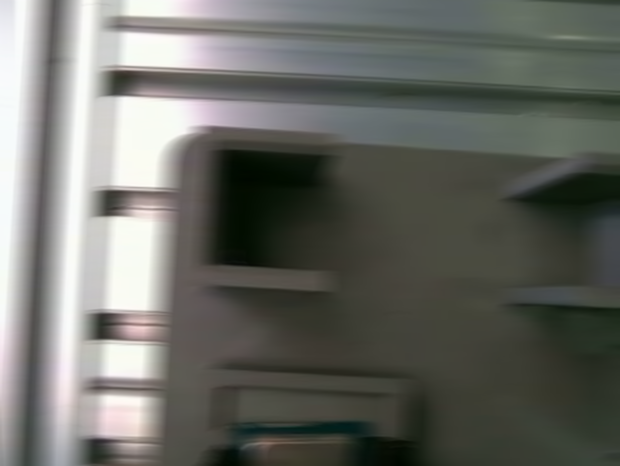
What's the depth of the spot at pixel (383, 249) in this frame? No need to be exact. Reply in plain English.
The picture puts the spot at pixel (383, 249) at a depth of 7 inches.

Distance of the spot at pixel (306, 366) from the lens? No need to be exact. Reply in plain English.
The range from the camera to the spot at pixel (306, 366) is 6 inches.

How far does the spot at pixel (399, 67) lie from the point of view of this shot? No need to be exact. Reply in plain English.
Along the camera's viewing axis, the spot at pixel (399, 67) is 7 inches out.

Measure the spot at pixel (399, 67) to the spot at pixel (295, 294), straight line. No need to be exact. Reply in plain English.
A straight line from the spot at pixel (399, 67) to the spot at pixel (295, 294) would be 3 inches long.

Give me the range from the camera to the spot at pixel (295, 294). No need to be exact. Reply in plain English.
Measured from the camera, the spot at pixel (295, 294) is 6 inches away.

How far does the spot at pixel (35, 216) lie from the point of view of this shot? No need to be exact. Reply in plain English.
The distance from the camera to the spot at pixel (35, 216) is 7 inches.

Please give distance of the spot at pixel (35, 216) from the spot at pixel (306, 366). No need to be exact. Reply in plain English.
The distance separating the spot at pixel (35, 216) and the spot at pixel (306, 366) is roughly 4 inches.

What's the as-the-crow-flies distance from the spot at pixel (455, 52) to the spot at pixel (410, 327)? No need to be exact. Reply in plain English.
The segment joining the spot at pixel (455, 52) and the spot at pixel (410, 327) has a length of 4 inches.

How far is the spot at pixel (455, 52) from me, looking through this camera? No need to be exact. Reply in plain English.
From where the picture was taken, the spot at pixel (455, 52) is about 7 inches away.

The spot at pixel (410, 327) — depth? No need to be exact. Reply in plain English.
Looking through the camera, the spot at pixel (410, 327) is about 7 inches away.

